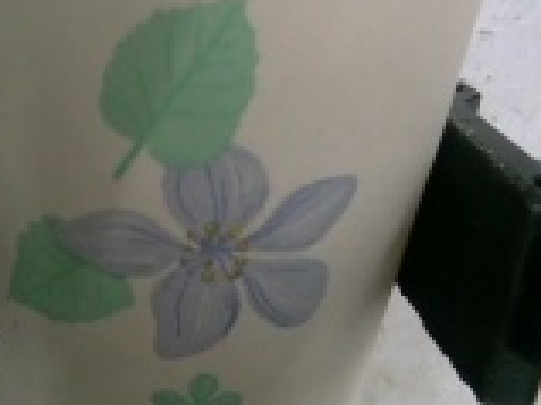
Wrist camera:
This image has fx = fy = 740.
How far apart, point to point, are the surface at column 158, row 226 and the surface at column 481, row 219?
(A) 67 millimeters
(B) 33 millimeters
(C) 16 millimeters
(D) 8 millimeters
B
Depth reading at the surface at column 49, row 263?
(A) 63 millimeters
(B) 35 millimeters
A
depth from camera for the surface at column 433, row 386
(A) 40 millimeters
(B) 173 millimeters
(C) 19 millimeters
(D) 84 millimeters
B
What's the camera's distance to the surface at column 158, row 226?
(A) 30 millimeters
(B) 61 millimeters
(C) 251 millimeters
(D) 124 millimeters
B
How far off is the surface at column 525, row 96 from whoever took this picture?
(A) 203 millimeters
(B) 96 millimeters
A
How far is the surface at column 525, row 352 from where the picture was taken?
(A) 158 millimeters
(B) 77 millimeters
B
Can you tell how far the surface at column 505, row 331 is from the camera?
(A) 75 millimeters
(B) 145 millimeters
A
